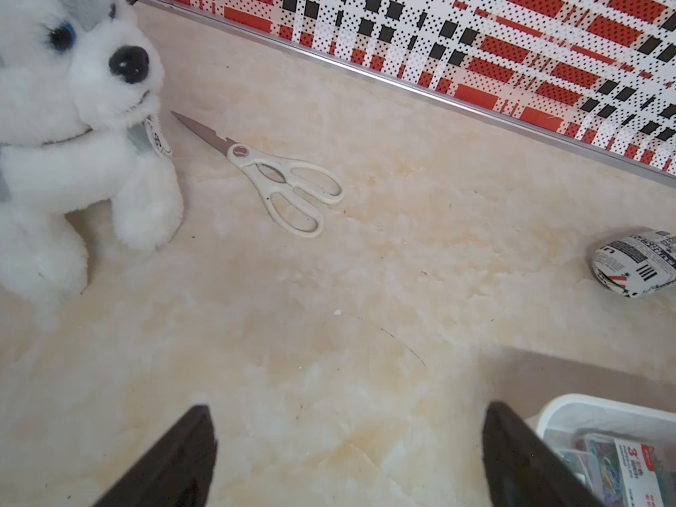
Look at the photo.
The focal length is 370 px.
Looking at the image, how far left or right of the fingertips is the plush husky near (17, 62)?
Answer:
Approximately 14.2 cm to the left.
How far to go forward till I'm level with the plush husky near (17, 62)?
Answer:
The plush husky near (17, 62): 10.7 cm.
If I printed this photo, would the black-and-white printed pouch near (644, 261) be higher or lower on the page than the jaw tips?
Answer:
The black-and-white printed pouch near (644, 261) is higher in the photo.
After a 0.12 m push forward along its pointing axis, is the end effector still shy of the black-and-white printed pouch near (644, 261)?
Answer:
yes
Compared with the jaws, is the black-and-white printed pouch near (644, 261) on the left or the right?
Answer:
right
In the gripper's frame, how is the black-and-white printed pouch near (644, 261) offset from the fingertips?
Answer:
Move 32.7 cm to the right, 13.7 cm down and 27.5 cm forward.
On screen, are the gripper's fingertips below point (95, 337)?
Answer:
Yes.
